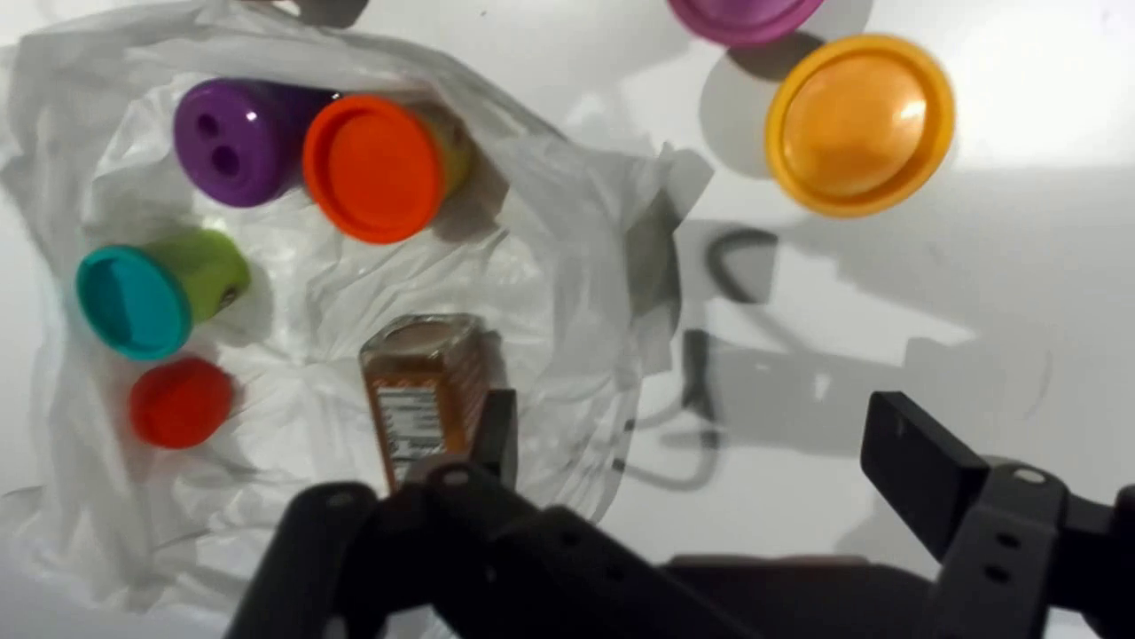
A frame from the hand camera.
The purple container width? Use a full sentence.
The physical width of the purple container comes out to 4.6 centimetres.
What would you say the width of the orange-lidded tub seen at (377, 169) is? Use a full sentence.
The true width of the orange-lidded tub seen at (377, 169) is 5.3 centimetres.
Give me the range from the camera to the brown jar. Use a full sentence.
The distance between the lens and the brown jar is 27.8 centimetres.
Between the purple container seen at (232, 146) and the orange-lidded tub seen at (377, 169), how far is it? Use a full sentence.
The real-world distance between the orange-lidded tub seen at (377, 169) and the purple container is approximately 5.4 centimetres.
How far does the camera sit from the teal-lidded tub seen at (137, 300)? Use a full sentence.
From the viewpoint of this photo, the teal-lidded tub seen at (137, 300) is 27.9 centimetres away.
